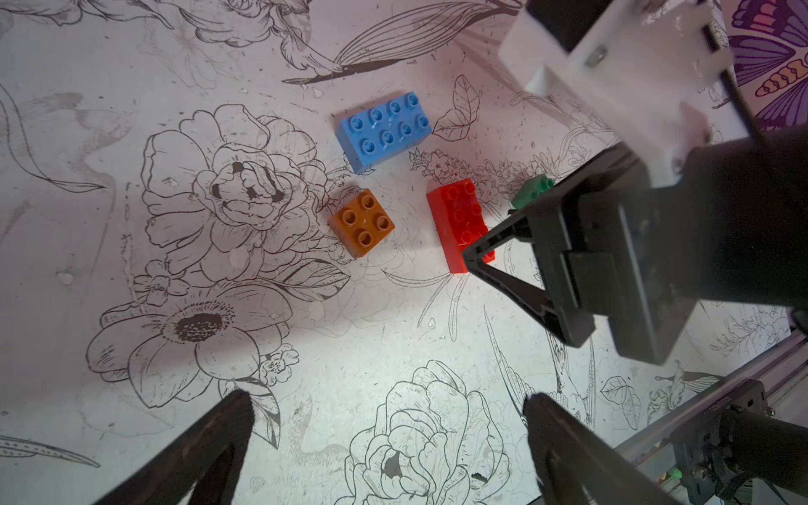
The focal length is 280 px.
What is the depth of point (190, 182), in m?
0.17
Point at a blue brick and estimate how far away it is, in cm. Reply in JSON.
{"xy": [385, 130], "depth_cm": 20.0}
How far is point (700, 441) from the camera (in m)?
0.31
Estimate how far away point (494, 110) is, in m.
0.27
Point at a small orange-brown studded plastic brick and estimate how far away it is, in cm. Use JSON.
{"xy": [360, 223], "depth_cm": 18.6}
